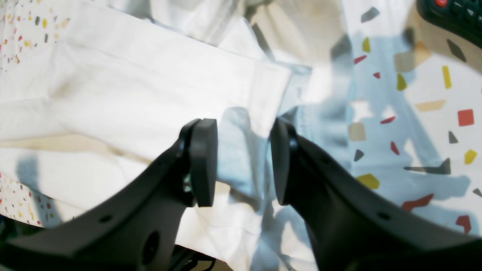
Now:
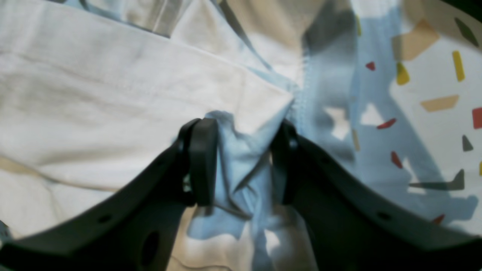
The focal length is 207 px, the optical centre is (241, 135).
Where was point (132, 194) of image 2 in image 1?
on the gripper
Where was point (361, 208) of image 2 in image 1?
on the gripper
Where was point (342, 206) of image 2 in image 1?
on the gripper
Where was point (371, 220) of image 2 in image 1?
on the gripper
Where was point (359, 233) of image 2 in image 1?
on the gripper
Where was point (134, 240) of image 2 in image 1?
on the gripper
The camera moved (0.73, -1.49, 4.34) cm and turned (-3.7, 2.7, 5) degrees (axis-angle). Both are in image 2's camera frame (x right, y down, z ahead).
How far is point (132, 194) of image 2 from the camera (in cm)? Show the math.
Match in image 1: it moves with the camera, so can't triangulate
Depth by eye: about 6.4 cm
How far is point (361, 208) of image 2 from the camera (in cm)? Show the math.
Match in image 1: it moves with the camera, so can't triangulate
Depth by eye: about 5.6 cm
